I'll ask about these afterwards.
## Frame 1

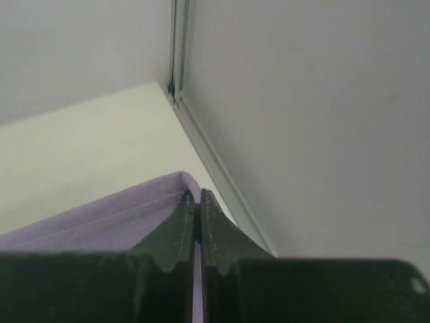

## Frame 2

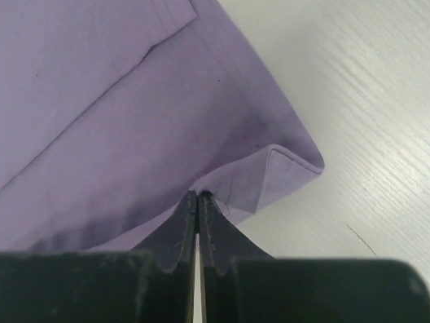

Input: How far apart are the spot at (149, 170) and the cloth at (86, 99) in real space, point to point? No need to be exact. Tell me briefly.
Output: Close to 7cm.
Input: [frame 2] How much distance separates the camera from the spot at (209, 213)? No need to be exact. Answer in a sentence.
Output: The spot at (209, 213) sits about 11cm away.
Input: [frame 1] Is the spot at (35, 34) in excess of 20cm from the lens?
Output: yes
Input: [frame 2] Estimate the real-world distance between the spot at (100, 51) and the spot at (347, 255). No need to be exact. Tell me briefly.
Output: Estimated: 21cm.
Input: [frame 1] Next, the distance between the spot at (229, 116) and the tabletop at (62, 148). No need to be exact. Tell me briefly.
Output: 31cm
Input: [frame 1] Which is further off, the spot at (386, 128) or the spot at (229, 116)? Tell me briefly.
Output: The spot at (229, 116), I'd say.
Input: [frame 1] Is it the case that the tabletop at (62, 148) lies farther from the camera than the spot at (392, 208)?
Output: yes
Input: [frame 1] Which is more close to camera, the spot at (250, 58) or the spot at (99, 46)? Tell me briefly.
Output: The spot at (250, 58), I think.
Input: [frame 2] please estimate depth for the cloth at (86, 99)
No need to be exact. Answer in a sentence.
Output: It's about 21cm away.
